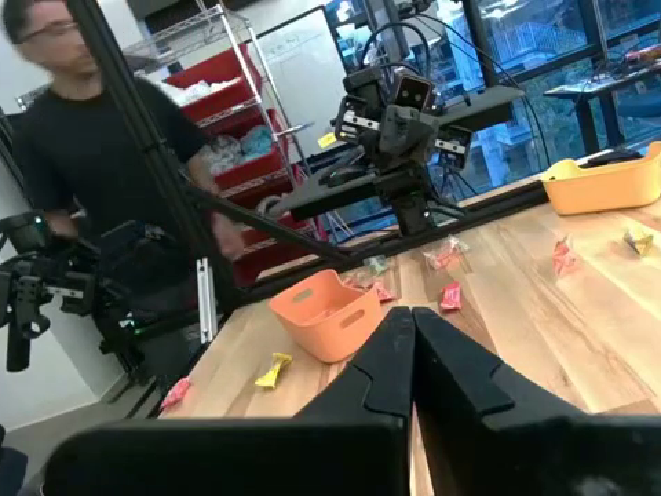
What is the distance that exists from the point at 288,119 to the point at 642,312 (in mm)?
2722

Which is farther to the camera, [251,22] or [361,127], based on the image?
[251,22]

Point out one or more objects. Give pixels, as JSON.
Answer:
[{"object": "person", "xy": [88, 152]}]

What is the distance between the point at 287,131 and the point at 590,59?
251.2 cm

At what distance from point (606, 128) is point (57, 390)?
3.98m

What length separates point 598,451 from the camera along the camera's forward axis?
0.03 m

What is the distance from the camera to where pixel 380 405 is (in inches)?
2.40

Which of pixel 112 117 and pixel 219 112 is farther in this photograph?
pixel 219 112

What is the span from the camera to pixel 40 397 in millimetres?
2631

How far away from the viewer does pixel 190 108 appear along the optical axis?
7.836 ft

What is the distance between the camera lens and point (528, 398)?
61mm

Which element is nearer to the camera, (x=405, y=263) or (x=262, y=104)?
(x=405, y=263)

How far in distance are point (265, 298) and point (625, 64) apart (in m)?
2.42

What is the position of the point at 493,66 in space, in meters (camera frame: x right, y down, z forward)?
(0.539, -0.598, 1.433)

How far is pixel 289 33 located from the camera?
2834 millimetres

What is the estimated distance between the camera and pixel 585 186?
22.83 inches

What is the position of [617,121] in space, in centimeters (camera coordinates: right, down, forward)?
(212.4, -93.4, 311.8)

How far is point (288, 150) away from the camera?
8.431 ft
